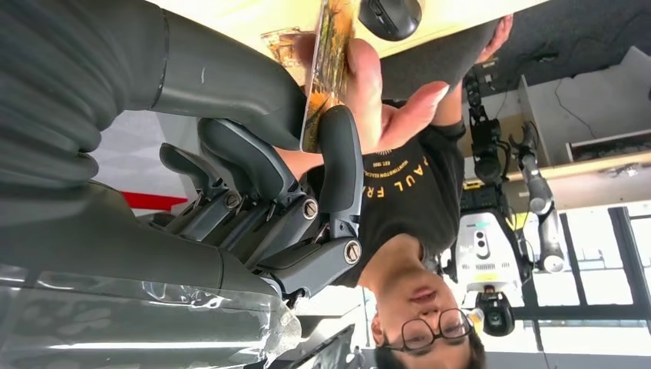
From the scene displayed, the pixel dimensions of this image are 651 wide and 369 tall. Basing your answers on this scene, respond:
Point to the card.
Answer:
[326, 70]

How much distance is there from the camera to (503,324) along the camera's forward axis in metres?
1.352

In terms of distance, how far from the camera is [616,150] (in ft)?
6.437

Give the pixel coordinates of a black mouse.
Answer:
(389, 16)

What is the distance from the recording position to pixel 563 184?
2.089 meters

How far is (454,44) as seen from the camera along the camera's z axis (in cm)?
52.0

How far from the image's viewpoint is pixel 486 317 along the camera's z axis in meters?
1.391

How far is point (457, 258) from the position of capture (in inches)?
60.69
